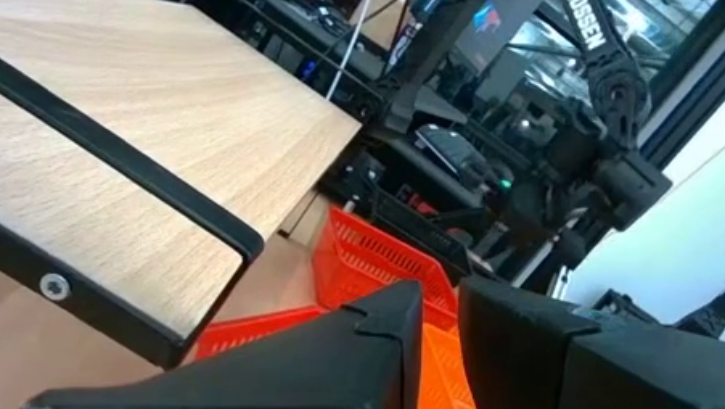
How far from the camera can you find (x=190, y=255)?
165 millimetres

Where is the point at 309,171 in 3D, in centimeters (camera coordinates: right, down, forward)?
(-3.0, -1.8, 29.7)

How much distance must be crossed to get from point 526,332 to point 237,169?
190mm

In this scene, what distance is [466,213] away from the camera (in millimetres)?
678

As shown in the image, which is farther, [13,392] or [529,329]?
[13,392]

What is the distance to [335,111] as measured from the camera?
458 mm

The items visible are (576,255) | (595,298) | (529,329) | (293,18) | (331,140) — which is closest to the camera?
(529,329)

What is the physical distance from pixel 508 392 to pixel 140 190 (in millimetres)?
144

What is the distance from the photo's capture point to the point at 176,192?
0.404 feet

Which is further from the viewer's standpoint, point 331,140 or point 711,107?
point 711,107

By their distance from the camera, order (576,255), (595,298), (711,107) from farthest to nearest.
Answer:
(595,298), (711,107), (576,255)

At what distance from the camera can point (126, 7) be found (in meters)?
0.337

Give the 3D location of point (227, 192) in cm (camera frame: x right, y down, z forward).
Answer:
(-5.5, -0.5, 21.7)

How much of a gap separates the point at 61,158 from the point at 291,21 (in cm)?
74.5

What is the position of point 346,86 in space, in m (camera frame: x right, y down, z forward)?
(-0.022, -0.165, 0.733)

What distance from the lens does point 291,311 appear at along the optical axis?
33.1cm

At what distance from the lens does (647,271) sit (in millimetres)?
1416

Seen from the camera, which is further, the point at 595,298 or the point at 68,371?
the point at 595,298

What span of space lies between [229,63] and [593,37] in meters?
0.427

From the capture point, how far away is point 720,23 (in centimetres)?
118.3

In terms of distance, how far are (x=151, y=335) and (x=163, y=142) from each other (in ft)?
0.353

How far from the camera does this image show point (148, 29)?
1.075 feet

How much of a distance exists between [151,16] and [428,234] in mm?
434
